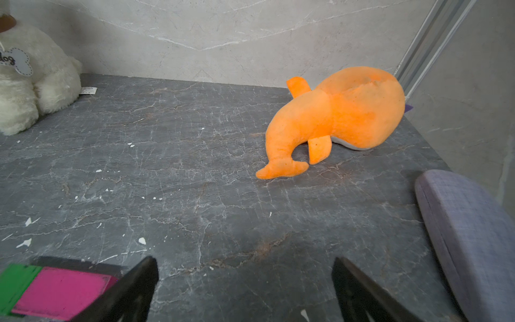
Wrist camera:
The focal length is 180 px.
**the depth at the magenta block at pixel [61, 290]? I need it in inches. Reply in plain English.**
By my estimate, the magenta block at pixel [61, 290] is 5 inches from the camera.

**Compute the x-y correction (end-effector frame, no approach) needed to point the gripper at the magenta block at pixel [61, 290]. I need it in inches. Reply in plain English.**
In the plane normal to the approach direction, the tool must move to align with the magenta block at pixel [61, 290] by 6 inches to the left and 2 inches down.

